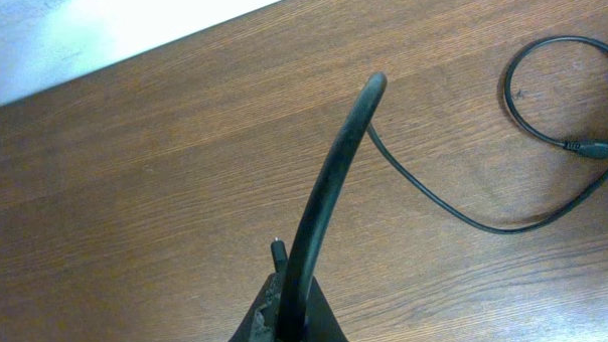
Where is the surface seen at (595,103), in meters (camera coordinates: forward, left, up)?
(0.366, -0.322, 0.075)

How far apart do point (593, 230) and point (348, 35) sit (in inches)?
13.83

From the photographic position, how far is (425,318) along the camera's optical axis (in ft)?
1.207

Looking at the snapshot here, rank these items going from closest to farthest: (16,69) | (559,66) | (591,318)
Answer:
1. (591,318)
2. (559,66)
3. (16,69)

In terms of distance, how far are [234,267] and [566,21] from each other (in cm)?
48.4

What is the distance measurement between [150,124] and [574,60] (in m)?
0.520

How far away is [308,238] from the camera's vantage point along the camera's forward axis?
0.072 metres

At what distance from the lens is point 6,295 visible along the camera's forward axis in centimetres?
44.3

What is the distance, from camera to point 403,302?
1.223ft

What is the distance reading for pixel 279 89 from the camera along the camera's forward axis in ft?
1.368

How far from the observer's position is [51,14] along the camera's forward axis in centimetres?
34.6

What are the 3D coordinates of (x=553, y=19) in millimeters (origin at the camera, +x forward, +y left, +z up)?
(380, -286, 174)

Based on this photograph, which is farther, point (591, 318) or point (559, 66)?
point (559, 66)

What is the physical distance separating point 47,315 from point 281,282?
51.6cm

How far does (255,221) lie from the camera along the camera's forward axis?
1.329 feet

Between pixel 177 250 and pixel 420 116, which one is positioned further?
pixel 177 250

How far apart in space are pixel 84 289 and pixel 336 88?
42.6 cm

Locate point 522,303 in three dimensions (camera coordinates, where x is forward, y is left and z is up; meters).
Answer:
(0.356, -0.239, -0.145)

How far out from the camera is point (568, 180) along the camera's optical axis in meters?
0.362

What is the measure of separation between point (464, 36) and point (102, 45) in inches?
17.73

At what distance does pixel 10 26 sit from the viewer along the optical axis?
13.63 inches

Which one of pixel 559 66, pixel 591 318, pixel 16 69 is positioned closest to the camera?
pixel 591 318

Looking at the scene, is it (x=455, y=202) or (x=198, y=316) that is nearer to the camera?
(x=455, y=202)
